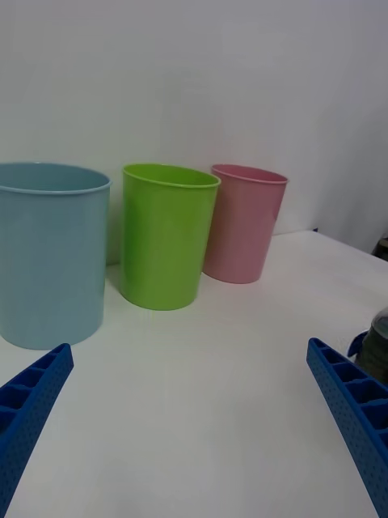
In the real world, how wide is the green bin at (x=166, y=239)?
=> 13.6 cm
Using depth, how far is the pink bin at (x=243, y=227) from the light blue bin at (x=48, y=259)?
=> 35.0 cm
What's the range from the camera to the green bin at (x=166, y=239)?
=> 46.9 cm
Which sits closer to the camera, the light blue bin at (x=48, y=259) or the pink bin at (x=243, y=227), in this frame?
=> The light blue bin
